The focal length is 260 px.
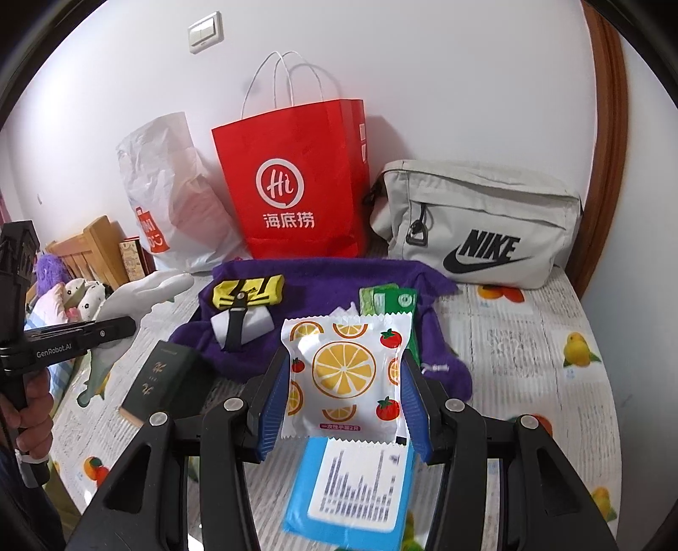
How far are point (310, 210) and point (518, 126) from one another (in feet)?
1.350

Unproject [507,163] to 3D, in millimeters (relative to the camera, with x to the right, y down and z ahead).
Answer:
(303, -232, 376)

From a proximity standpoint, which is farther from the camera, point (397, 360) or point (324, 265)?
point (324, 265)

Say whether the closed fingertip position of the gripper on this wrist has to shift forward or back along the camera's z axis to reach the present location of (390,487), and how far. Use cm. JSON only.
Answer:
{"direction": "forward", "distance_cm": 1.9}

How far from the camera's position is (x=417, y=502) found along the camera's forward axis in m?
0.174

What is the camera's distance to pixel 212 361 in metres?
0.280

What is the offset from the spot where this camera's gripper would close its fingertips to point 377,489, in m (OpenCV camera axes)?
(0.023, 0.111, 0.019)

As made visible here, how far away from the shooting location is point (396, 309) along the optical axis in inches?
11.90

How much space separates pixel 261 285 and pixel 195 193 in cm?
22.7

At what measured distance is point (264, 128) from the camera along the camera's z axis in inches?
12.66

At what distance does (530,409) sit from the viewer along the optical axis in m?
0.218

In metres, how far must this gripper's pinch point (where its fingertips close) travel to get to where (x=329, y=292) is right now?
0.275

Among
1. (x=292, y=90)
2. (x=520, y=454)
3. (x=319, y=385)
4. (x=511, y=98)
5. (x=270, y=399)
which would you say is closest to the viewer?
(x=520, y=454)

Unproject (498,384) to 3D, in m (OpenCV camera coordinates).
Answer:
(0.180, 0.113, 0.254)

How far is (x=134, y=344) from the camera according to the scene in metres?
0.352

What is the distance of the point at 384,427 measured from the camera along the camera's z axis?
10.2 centimetres

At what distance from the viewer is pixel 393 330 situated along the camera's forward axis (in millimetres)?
119

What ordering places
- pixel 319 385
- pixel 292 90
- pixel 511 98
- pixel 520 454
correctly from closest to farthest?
pixel 520 454, pixel 319 385, pixel 511 98, pixel 292 90

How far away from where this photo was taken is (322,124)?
30.5cm

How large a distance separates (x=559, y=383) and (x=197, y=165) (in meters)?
0.681

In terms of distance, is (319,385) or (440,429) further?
(319,385)

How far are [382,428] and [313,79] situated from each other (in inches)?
20.12

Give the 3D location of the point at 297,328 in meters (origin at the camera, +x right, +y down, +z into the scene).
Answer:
(-0.023, 0.020, 0.126)

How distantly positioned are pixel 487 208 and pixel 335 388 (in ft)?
1.093

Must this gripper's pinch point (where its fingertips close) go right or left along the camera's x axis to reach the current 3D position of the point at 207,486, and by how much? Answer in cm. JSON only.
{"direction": "left", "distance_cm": 3.3}

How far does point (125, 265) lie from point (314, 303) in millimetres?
890
